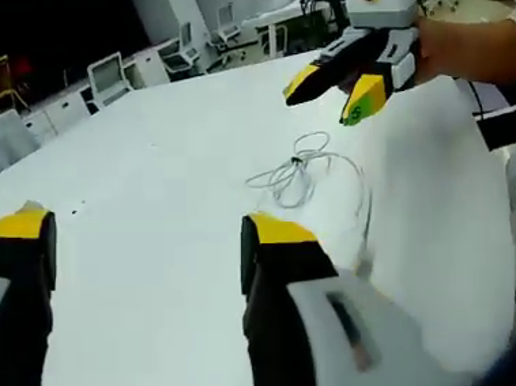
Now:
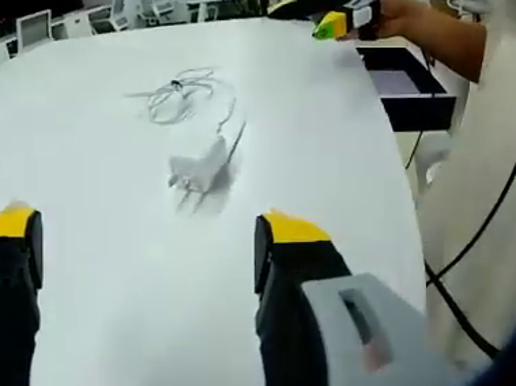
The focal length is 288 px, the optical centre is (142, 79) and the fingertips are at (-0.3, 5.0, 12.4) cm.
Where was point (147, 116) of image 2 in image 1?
[271, 199]
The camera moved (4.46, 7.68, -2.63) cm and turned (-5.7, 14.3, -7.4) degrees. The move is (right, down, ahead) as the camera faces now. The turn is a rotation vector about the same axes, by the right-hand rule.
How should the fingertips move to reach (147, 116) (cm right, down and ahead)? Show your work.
In image 1: (271, 199)
Lens distortion: too large to triangulate
Depth by eye: about 36.8 cm
Right of the camera = (x - centre x) * depth / focal length = (147 - 142) * 36.8 / 288 = 0.6 cm
Down from the camera = (y - centre y) * depth / focal length = (116 - 79) * 36.8 / 288 = 4.7 cm
From the fingertips = (right, down, depth) - fingertips = (0.6, 4.7, 36.8) - (-0.3, 5.0, 12.4) = (0.9, -0.3, 24.4) cm
Would closing now pinch that exact spot? no
